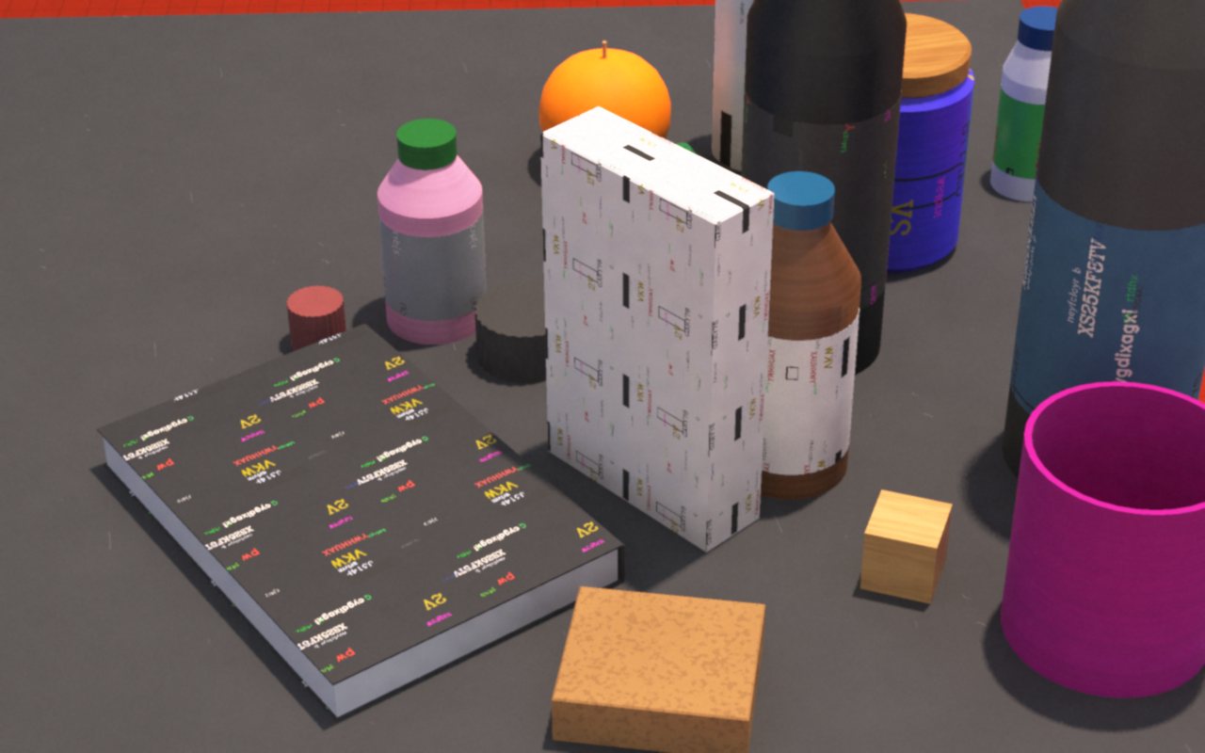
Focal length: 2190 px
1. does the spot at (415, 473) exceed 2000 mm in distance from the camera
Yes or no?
No.
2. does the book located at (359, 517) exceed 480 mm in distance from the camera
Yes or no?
Yes.
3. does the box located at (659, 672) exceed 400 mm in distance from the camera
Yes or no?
Yes.
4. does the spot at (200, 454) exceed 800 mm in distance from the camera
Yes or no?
Yes.
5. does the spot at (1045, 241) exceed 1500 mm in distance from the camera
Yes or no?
No.
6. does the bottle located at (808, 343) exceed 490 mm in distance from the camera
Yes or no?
Yes.
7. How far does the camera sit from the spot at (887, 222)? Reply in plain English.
It's 1090 mm away.
